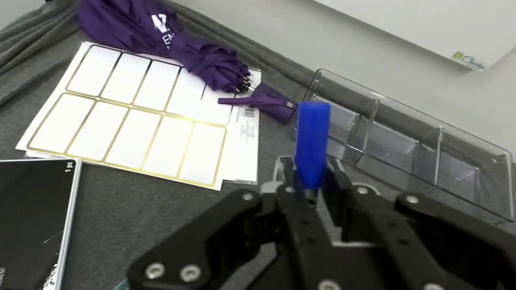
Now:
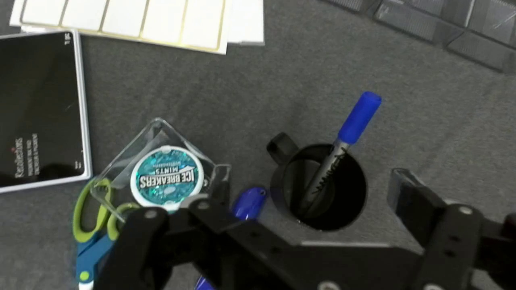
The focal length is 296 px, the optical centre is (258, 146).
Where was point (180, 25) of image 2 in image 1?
[180, 163]
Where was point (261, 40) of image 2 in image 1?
[254, 180]
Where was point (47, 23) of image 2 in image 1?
[53, 151]
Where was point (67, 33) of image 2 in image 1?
[70, 161]
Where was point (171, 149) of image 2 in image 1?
out of view
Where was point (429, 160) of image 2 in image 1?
out of view
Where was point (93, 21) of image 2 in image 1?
[98, 153]
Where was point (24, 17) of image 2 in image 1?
[31, 144]
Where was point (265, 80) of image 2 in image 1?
hidden
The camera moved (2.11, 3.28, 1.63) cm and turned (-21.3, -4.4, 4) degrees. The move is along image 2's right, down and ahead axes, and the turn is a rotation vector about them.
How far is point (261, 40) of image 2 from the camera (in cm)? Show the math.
Match in image 1: (254, 180)
Lens distortion: small
Without the rotation = (254, 180) rotated by (21.3, 4.4, -4) degrees = (276, 67)
Disparity in y = 67 - 40 = 27 px
Pixels from centre = 67 - 146 = -79 px
Depth = (focal length · move down - pixels from centre · move ahead) / disparity = (296 · 3.28 - (-79) · 1.63) / 27 = (970.88 - (-128.77)) / 27 = 1099.65 / 27 = 40.7 cm
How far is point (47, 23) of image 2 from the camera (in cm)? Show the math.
Match in image 1: (53, 151)
Lens distortion: small
Without the rotation = (53, 151) rotated by (21.3, 4.4, -4) degrees = (72, 53)
Disparity in y = 53 - 23 = 30 px
Pixels from centre = 53 - 146 = -93 px
Depth = (focal length · move down - pixels from centre · move ahead) / disparity = (296 · 3.28 - (-93) · 1.63) / 30 = (970.88 - (-151.59)) / 30 = 1122.47 / 30 = 37.4 cm
